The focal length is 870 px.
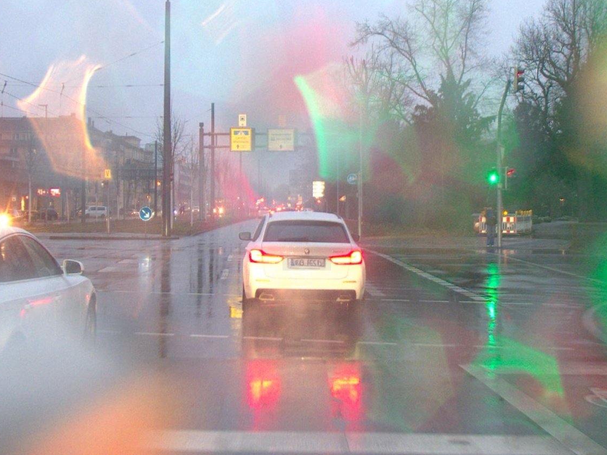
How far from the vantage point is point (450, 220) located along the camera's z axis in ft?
160

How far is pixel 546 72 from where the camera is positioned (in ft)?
42.0

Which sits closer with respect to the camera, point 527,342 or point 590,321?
point 527,342

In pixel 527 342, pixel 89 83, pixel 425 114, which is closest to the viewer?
pixel 527 342

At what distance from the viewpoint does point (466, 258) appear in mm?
50457

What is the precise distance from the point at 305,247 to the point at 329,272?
46cm

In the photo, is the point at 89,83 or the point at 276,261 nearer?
the point at 276,261

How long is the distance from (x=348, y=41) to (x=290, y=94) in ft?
18.8

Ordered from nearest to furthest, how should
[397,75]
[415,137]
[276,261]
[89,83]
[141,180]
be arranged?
[276,261], [141,180], [89,83], [415,137], [397,75]

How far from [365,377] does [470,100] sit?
50.2 meters

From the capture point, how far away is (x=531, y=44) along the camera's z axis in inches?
505

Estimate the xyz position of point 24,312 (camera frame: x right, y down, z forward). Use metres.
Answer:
(-1.93, 0.56, 6.05)

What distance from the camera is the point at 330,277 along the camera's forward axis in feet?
39.8

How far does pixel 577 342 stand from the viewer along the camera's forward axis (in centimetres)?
1077

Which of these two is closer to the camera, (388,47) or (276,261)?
(276,261)

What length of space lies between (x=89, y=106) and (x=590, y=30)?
35.0m

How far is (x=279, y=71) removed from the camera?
64634mm

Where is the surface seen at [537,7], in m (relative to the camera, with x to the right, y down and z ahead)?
(3.46, -3.10, 12.73)

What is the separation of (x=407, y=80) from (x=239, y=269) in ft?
179

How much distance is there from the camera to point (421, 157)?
5622 centimetres

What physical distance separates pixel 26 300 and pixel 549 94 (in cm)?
905

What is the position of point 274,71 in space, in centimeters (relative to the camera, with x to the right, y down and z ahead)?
(-219, -1111, 6458)

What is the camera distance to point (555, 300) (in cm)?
1292
